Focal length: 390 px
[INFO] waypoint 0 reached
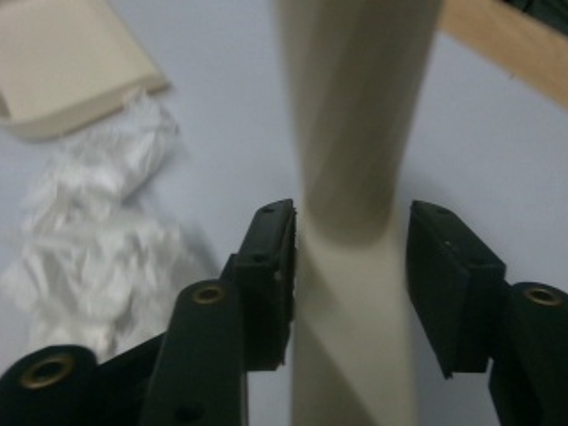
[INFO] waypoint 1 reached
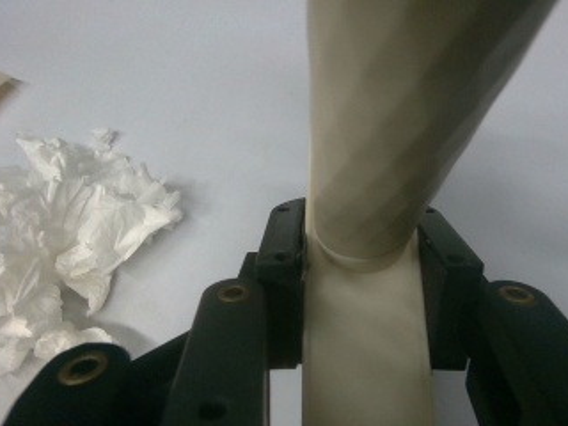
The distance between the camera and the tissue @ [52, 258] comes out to 19.3 centimeters.
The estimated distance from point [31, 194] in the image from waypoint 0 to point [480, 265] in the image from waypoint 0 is 23.5 centimeters.
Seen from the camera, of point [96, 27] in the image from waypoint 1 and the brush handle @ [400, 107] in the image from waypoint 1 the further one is point [96, 27] in the image from waypoint 1.
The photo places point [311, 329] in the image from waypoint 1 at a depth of 8.0 centimeters.
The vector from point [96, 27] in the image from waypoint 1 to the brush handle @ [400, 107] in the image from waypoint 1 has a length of 35.1 centimeters.
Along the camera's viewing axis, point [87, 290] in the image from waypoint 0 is 18.3 centimeters out.
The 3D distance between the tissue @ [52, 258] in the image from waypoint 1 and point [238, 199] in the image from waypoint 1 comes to 9.3 centimeters.
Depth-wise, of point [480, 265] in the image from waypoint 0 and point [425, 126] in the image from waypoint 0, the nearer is point [480, 265] in the image from waypoint 0.
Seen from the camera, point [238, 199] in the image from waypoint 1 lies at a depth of 20.9 centimeters.
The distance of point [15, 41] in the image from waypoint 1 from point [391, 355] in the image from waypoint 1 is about 40.9 centimeters.
